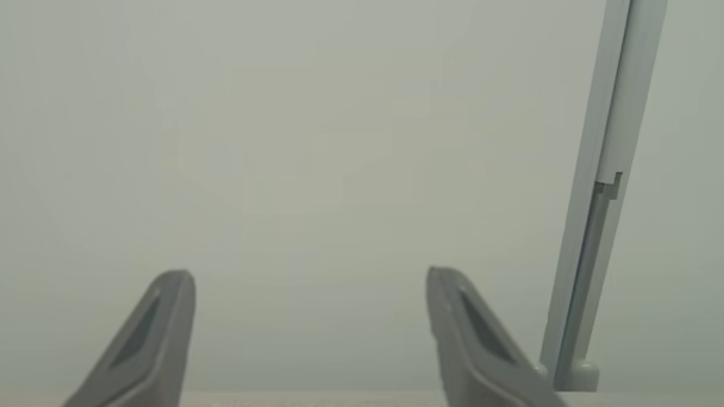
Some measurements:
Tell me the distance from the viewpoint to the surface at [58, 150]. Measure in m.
approximately 0.630 m
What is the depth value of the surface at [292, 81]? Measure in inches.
approximately 25.7 in
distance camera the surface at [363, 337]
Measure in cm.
approximately 74.5 cm
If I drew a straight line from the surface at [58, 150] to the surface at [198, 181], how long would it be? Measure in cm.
approximately 15.6 cm
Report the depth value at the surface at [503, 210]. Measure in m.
approximately 0.730 m
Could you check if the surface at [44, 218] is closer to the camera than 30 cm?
no
